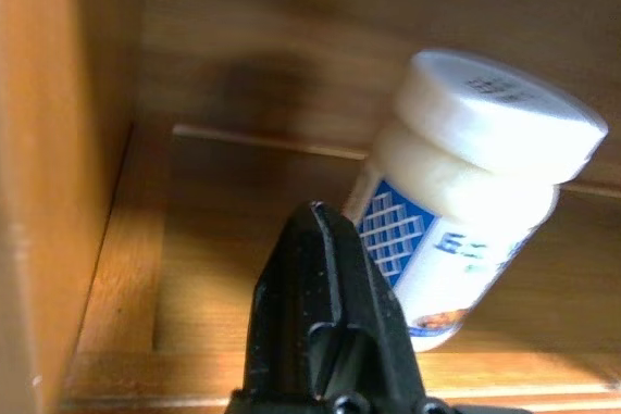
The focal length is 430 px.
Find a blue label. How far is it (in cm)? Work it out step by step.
Position in the image: (393, 226)
Endpoints: (362, 217), (415, 248)
Apparent size = sqrt((415 - 362)^2 + (248 - 217)^2) = 61 px
Physical size: about 2.1 cm
Depth = focal length * physical size / apparent size = 430 * 2.1 / 61 = 14.8 cm
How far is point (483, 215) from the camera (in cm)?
12.6
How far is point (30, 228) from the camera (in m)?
0.073
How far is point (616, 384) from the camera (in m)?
0.181
